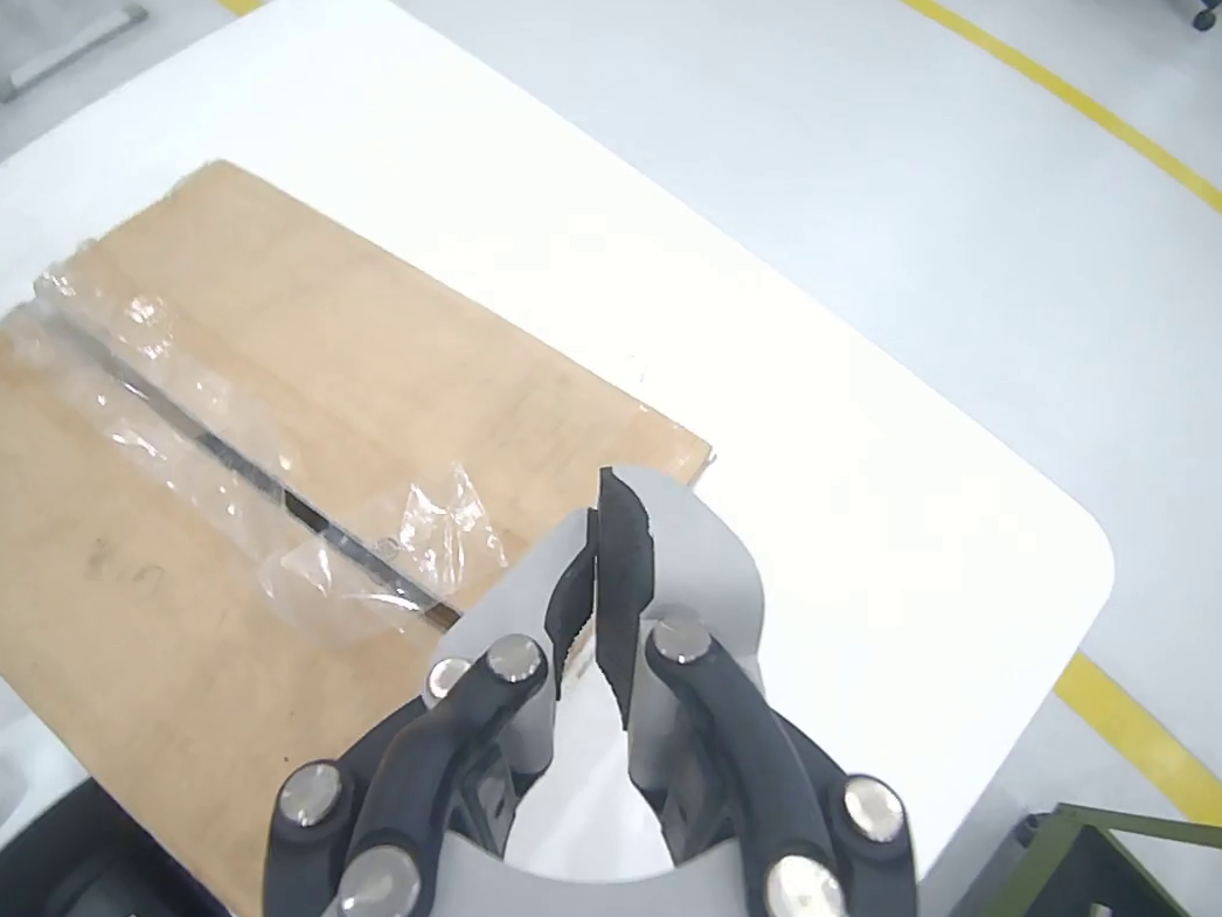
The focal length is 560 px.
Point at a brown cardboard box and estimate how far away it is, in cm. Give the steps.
Pixel: (108, 595)
Edges: (40, 717), (452, 291)
Size in pixels = √((452 - 40)² + (717 - 291)²) = 593 px
Physical size ≈ 23.9 cm
Depth = focal length · physical size / size in pixels = 560 · 23.9 / 593 = 22.6 cm
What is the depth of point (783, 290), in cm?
46.0
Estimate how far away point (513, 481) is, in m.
0.23
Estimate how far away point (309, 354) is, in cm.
25.4
